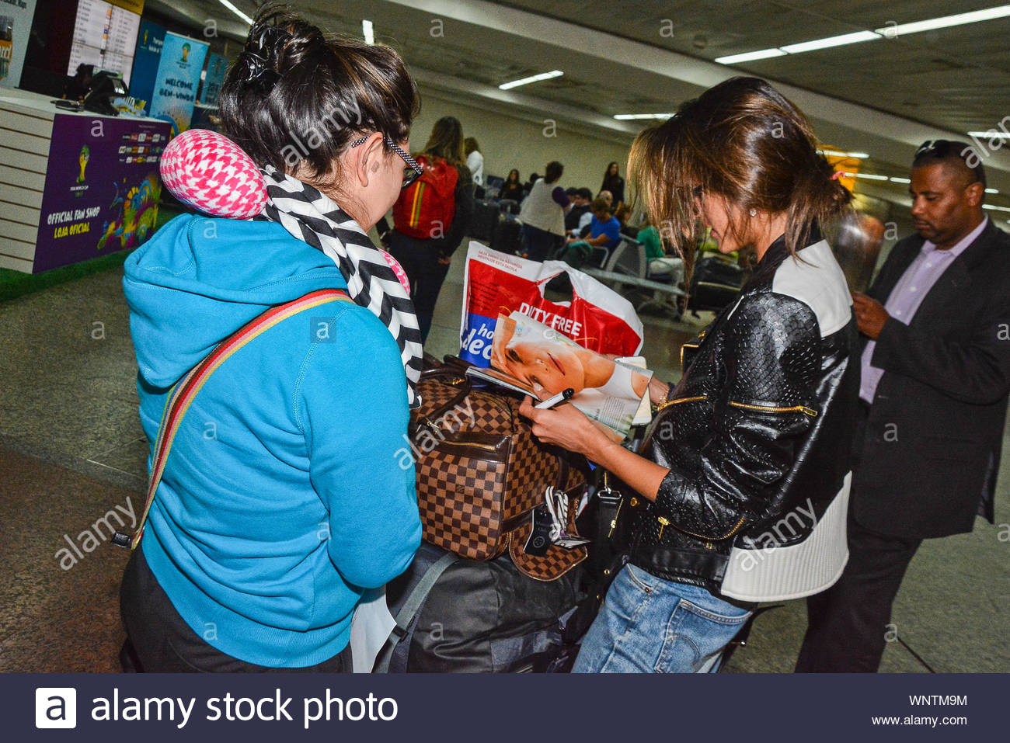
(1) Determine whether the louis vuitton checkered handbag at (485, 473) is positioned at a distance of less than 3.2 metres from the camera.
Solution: yes
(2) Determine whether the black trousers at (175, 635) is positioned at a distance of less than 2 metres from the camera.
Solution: yes
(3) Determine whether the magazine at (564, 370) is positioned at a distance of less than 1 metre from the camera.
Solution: no
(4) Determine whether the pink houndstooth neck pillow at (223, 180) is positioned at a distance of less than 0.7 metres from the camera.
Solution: no
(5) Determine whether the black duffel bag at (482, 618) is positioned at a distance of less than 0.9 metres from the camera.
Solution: no
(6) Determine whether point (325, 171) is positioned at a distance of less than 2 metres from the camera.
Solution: yes
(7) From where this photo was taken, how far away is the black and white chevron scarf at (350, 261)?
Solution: 1.36 metres.
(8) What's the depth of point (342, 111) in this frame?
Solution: Point (342, 111) sits about 1.38 metres away.
